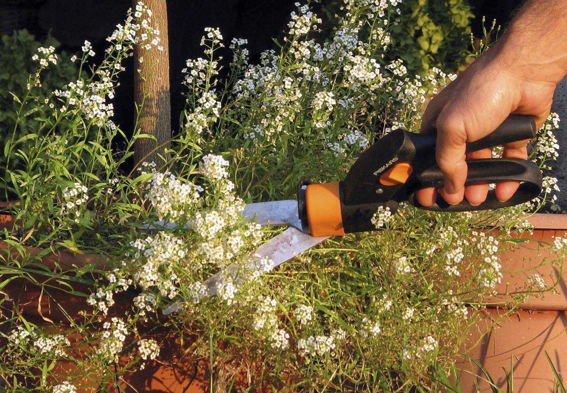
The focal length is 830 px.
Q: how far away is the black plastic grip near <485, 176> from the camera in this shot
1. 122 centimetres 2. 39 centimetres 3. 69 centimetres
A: 3.
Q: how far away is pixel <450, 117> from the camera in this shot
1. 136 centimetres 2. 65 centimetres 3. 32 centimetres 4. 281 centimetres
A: 2.
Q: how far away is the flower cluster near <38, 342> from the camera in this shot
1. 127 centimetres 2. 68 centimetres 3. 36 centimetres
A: 2.
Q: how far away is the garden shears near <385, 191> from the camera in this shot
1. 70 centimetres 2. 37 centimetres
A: 1.
